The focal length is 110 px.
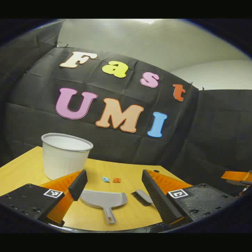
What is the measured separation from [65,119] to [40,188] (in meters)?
0.757

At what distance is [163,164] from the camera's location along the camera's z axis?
106.4 centimetres

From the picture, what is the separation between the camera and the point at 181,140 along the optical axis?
1.070 meters

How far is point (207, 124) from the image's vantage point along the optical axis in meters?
0.969

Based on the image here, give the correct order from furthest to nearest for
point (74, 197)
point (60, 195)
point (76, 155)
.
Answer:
1. point (76, 155)
2. point (74, 197)
3. point (60, 195)

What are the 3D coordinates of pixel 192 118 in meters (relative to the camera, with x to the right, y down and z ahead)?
(0.732, -0.101, 1.082)

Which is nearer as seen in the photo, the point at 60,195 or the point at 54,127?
the point at 60,195

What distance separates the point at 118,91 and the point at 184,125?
782 millimetres

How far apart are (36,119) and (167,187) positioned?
89.4 centimetres

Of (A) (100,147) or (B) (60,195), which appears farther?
(A) (100,147)

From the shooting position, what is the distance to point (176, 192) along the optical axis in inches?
2.70

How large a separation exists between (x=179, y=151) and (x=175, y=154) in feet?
0.210

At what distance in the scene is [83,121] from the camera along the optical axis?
0.773 m

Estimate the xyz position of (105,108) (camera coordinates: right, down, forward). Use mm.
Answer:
(-148, -149, 808)

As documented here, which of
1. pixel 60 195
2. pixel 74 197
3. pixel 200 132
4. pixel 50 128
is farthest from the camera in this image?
pixel 200 132

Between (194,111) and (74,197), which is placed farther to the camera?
(194,111)

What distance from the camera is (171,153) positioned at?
1063 mm

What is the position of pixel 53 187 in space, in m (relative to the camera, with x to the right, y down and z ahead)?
(-0.069, 0.068, 0.077)

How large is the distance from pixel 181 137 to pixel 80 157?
102.2 cm

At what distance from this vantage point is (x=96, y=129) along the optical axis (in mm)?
817

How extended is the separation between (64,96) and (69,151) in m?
0.557

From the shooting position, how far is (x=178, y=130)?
1059 millimetres

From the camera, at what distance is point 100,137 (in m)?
0.833
